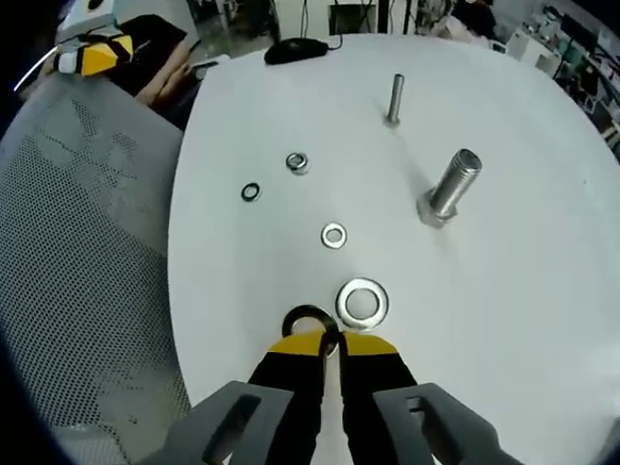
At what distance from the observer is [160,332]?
0.533 ft

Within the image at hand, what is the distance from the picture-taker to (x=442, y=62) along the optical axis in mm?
279

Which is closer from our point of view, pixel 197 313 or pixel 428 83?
pixel 197 313

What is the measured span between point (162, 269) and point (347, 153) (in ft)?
0.716

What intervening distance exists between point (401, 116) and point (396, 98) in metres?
0.042

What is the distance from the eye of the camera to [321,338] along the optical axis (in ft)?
0.333

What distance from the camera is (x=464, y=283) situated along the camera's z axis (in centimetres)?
13.9

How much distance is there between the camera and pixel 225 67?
34.4cm

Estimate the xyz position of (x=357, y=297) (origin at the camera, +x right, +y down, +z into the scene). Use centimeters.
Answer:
(3.3, 4.5, 14.8)

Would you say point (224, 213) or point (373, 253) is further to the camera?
point (224, 213)

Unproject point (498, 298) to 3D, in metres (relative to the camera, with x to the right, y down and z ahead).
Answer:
(0.150, 0.054, 0.128)

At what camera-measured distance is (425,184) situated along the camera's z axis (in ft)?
0.580

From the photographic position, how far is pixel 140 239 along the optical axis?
0.600 ft

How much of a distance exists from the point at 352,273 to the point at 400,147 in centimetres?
13.3

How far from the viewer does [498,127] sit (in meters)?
0.199

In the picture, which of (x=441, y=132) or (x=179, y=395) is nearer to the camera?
(x=179, y=395)

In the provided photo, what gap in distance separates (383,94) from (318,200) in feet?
0.590
